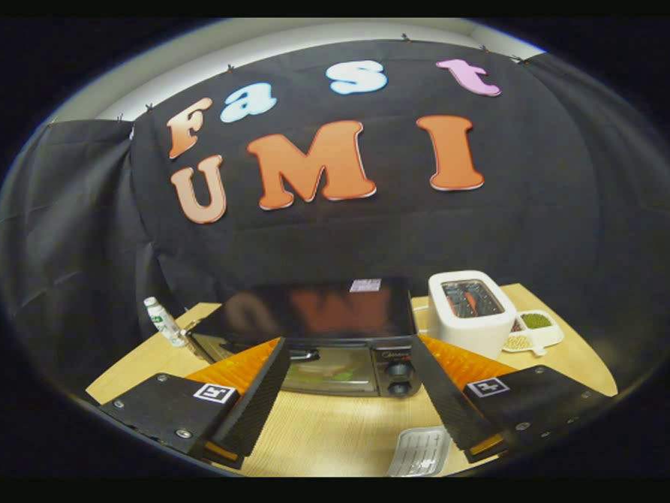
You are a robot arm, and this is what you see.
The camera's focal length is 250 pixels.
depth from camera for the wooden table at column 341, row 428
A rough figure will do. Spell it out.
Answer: twenty-eight centimetres
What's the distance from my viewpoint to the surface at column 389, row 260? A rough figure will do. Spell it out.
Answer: seventy-three centimetres
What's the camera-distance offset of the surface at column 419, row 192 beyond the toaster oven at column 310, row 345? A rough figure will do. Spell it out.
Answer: thirty-seven centimetres
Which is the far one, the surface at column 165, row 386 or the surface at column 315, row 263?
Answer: the surface at column 315, row 263
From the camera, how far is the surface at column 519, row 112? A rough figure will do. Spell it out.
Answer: forty-seven centimetres
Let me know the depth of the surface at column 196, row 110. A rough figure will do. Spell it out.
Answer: sixty-seven centimetres
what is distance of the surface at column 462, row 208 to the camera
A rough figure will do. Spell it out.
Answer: sixty-two centimetres
